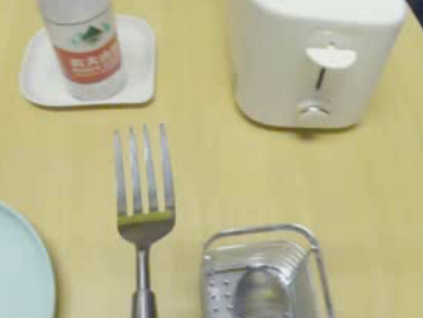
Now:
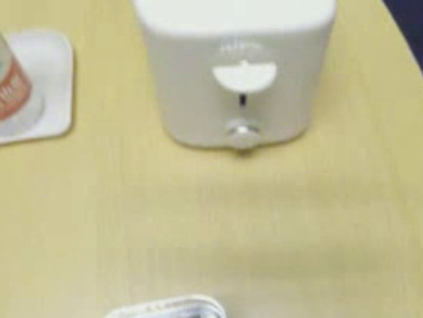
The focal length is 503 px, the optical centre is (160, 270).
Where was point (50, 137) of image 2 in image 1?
[131, 105]
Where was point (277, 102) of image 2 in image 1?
[347, 89]
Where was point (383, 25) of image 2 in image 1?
[422, 48]
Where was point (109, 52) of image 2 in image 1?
[185, 43]
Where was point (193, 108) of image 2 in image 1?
[274, 87]
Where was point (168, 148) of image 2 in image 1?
[241, 127]
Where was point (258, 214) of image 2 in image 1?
[319, 188]
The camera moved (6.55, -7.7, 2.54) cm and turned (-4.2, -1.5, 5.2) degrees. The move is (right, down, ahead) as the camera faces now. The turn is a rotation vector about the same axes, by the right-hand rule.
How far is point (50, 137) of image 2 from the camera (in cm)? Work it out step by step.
Match in image 1: (131, 105)
Lens distortion: too large to triangulate
Estimated depth ≈ 43.2 cm
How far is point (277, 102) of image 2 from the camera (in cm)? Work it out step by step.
Match in image 1: (347, 89)
Lens distortion: too large to triangulate
Estimated depth ≈ 32.7 cm
